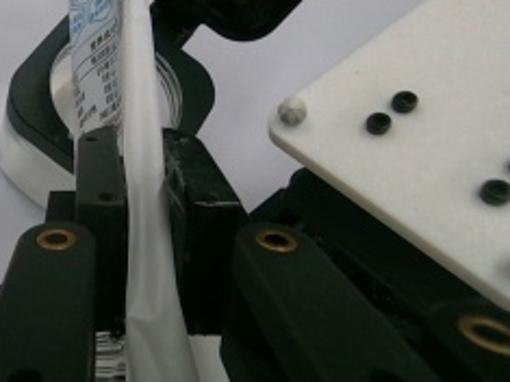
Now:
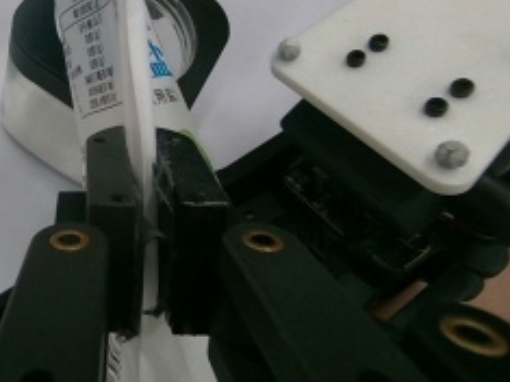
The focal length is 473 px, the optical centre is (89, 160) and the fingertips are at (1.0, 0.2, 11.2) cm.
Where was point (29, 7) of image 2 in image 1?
[23, 77]
